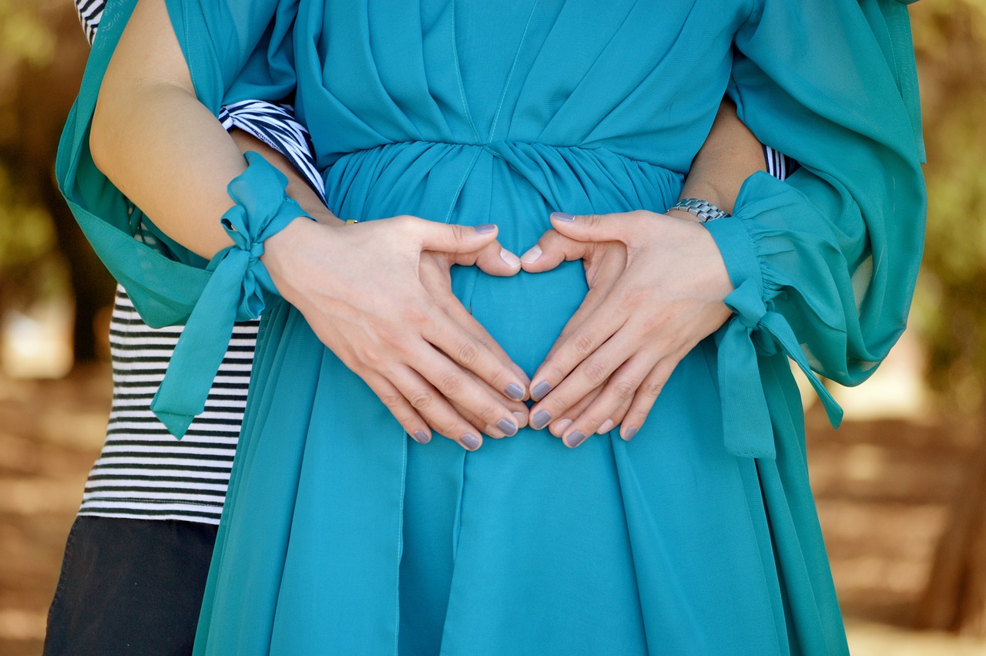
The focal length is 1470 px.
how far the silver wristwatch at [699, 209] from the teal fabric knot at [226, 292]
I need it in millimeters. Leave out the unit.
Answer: 283
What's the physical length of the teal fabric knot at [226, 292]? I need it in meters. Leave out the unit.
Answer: 0.156
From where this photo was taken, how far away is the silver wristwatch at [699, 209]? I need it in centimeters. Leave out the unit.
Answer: 87.2
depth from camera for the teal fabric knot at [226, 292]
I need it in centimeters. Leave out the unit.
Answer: 80.3
